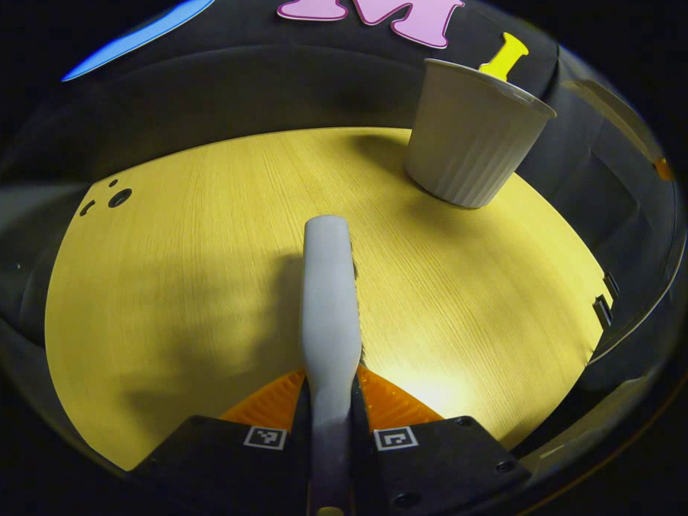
Would you say the surface at (x=336, y=110) is behind the surface at (x=510, y=326), depth-wise, from the camera's view? Answer yes or no.
yes
What's the 3D distance the surface at (x=336, y=110) to the surface at (x=385, y=391)? A rough figure will do.
The surface at (x=385, y=391) lies at a distance from the surface at (x=336, y=110) of about 444 millimetres.
More than 50 millimetres between the camera and the surface at (x=385, y=391)? Answer yes or no.
yes
In the actual world, the surface at (x=206, y=203) is how far from the surface at (x=370, y=352)? A rough figure will do.
The direct distance between the surface at (x=206, y=203) and the surface at (x=370, y=352) works out to 250 millimetres.
Which is the more faraway one, the surface at (x=206, y=203) or the surface at (x=370, y=352)?
Given the surface at (x=206, y=203) and the surface at (x=370, y=352), the farther one from the lens is the surface at (x=206, y=203).
What's the depth to the surface at (x=395, y=406)? A rough figure will do.
Relative to the camera, the surface at (x=395, y=406) sits at a depth of 86 millimetres.
Between the surface at (x=395, y=406) and the surface at (x=510, y=326), what's the distance? A rough figure will do.
The 3D distance between the surface at (x=395, y=406) and the surface at (x=510, y=326) comes to 188 millimetres.
